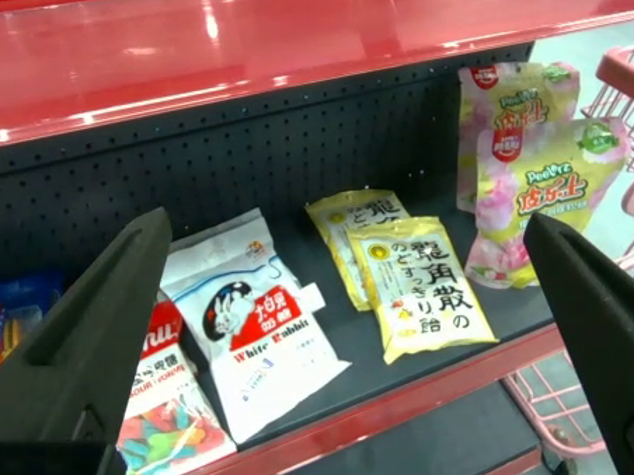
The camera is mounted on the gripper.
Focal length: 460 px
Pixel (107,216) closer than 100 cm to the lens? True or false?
true
